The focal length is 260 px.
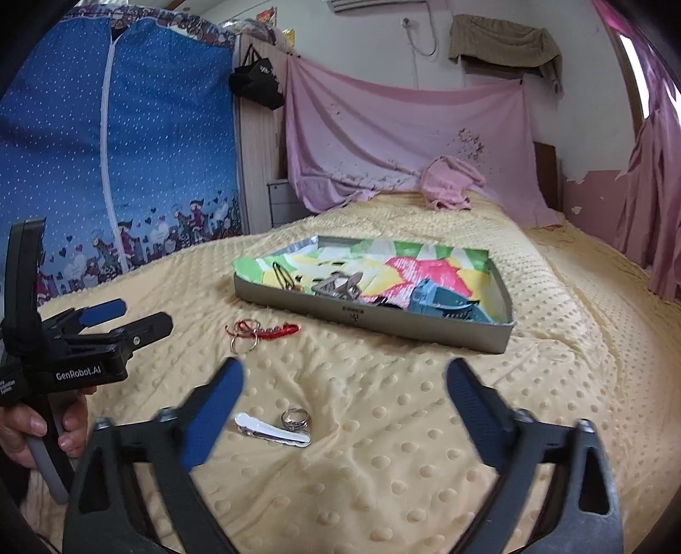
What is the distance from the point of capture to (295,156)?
147.8cm

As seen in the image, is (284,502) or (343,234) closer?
(284,502)

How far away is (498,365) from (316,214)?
4.553 ft

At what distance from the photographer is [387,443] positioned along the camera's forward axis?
0.474 feet

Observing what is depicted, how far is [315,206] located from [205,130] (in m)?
0.744

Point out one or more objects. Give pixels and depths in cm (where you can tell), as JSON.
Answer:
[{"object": "white hair clip", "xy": [272, 431], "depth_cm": 16.4}, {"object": "silver ring", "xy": [295, 419]}, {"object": "red braided bracelet", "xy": [272, 330]}, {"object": "yellow dotted blanket", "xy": [383, 489], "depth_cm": 11.1}, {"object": "grey tray", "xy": [370, 318], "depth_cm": 26.1}]

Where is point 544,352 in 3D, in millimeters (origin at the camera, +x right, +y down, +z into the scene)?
(214, 68, 211)

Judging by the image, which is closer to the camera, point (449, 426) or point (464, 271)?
point (449, 426)

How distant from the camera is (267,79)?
1035 mm

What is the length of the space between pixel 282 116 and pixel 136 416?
1.882 meters

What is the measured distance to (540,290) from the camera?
331 millimetres

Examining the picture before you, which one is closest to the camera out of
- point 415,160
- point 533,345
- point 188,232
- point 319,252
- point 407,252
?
point 533,345

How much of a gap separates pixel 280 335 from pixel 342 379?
8.3 cm

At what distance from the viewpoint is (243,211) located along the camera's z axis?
141.0 centimetres

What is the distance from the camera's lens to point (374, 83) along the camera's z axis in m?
1.409

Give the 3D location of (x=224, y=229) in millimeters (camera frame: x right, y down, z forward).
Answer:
(-573, -284, 1159)

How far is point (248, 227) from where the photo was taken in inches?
57.37

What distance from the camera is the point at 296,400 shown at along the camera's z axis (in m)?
0.191
